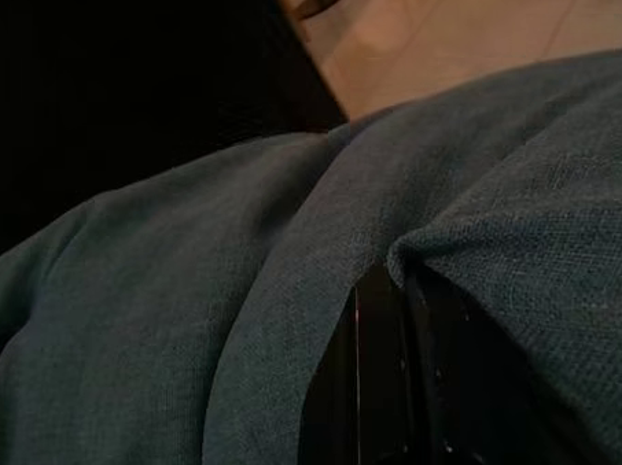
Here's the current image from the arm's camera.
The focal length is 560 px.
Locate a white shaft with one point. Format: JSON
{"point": null}
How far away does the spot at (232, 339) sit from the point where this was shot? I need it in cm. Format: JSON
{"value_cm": 11.7}
